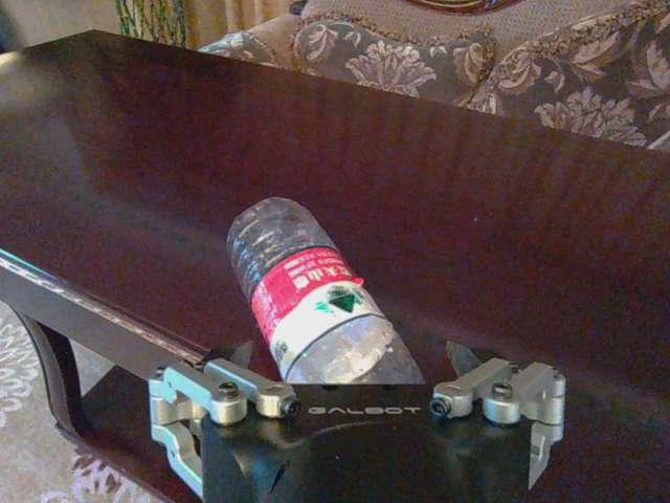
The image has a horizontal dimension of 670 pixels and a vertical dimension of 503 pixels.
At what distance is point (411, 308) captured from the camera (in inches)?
11.47

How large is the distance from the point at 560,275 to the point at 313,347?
226 mm

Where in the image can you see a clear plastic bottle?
(308, 299)

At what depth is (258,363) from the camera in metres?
0.26

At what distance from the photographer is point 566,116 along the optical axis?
47.87 inches

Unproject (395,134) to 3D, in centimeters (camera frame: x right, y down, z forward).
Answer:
(7.5, -13.9, 47.5)

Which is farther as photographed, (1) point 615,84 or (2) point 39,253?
(1) point 615,84

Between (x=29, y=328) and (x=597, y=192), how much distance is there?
3.034 ft

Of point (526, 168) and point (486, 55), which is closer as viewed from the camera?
point (526, 168)

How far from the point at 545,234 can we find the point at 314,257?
0.23 m

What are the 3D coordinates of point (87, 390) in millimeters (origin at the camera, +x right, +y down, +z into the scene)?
(-612, 342, 1024)

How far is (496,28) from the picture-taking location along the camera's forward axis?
54.61 inches

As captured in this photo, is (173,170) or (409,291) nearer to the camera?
(409,291)

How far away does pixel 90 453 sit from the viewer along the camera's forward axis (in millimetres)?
922

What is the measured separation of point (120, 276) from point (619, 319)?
365 millimetres

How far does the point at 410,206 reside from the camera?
0.38 metres

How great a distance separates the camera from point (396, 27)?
4.801ft

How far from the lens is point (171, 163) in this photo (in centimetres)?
42.0
